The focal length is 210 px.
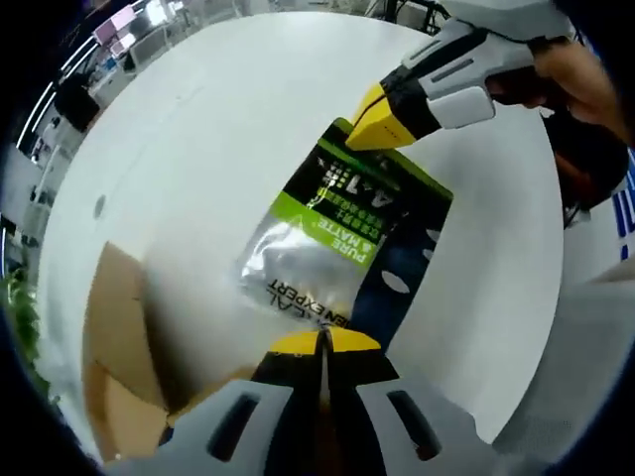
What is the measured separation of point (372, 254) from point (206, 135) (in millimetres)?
207

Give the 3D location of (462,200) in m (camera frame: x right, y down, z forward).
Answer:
(0.119, -0.031, 0.152)

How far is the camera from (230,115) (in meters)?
0.190

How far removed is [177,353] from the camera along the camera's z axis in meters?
0.123

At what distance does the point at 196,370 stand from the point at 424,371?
176mm

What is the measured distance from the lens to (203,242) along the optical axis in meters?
0.149

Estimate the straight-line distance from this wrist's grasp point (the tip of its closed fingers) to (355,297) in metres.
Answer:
0.026

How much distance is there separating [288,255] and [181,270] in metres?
0.096

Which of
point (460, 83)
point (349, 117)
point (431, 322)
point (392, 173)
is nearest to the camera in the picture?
point (460, 83)

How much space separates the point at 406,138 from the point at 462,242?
0.095 metres

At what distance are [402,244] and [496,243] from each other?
97mm

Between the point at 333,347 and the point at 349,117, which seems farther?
the point at 349,117

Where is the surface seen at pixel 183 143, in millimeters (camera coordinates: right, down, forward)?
(-164, -108, 184)

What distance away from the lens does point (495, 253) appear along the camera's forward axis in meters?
0.137

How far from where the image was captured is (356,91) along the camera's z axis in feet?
0.631

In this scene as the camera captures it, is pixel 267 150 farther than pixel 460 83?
Yes

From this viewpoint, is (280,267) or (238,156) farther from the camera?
(238,156)

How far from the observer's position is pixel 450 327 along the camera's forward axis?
4.90 inches

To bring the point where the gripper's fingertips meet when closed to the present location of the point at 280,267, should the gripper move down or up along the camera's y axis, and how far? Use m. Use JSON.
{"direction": "up", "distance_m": 0.029}

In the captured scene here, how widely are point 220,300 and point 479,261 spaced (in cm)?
20.5

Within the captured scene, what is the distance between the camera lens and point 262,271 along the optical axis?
139 mm

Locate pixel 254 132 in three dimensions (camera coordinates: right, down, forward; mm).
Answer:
(-69, -102, 179)

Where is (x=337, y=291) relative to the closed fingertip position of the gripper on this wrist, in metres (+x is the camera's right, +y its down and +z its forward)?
(0.011, -0.014, 0.011)

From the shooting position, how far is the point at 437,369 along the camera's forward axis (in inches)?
4.57

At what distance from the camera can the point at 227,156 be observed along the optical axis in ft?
0.564

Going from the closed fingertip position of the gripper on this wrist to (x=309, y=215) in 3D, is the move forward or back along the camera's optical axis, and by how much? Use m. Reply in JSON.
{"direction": "forward", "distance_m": 0.022}

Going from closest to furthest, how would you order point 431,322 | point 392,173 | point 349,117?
point 431,322, point 392,173, point 349,117
